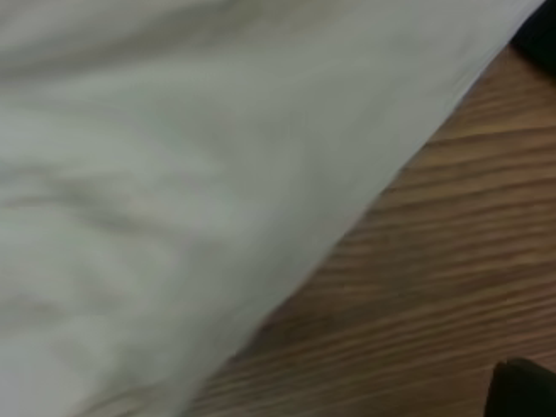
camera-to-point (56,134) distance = 27.3 cm
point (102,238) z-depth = 27.2 cm
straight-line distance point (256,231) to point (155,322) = 6.8 cm
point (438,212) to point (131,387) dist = 17.5 cm
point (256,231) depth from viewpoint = 27.6 cm
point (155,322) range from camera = 27.2 cm
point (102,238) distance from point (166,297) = 4.4 cm
